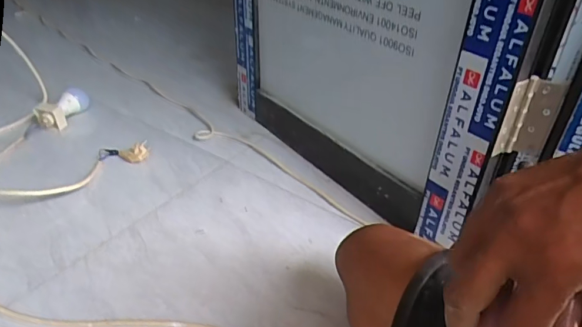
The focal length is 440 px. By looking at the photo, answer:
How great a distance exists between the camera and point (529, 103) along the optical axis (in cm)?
53.0

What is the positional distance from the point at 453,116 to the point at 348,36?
0.783 feet

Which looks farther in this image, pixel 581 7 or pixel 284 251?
pixel 284 251

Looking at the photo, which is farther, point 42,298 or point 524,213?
point 42,298

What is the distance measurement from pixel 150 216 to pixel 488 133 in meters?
0.55

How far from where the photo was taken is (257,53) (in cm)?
96.6

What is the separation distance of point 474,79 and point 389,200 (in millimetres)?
270

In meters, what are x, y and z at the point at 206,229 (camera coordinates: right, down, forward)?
(-0.145, 0.112, 0.749)

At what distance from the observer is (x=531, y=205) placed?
23.4 centimetres

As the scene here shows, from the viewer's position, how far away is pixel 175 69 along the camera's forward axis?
1450mm

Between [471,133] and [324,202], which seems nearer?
[471,133]

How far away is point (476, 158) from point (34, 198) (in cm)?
73.1

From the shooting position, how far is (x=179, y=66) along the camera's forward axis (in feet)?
4.82

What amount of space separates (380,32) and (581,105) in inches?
11.10

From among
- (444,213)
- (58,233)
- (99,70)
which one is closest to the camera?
(444,213)

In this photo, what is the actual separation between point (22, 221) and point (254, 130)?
0.49 metres

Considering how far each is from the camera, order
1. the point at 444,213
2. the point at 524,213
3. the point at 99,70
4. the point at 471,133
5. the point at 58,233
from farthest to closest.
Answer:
the point at 99,70, the point at 58,233, the point at 444,213, the point at 471,133, the point at 524,213

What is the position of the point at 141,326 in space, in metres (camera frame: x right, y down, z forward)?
(-0.199, 0.217, 0.584)

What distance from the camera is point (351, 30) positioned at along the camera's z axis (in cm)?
71.1

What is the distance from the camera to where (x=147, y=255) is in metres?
0.69

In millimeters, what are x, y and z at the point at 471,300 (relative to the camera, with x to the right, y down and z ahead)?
(99, 75, 239)

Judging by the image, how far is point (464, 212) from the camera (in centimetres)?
62.2

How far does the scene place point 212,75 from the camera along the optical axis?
1.33 metres
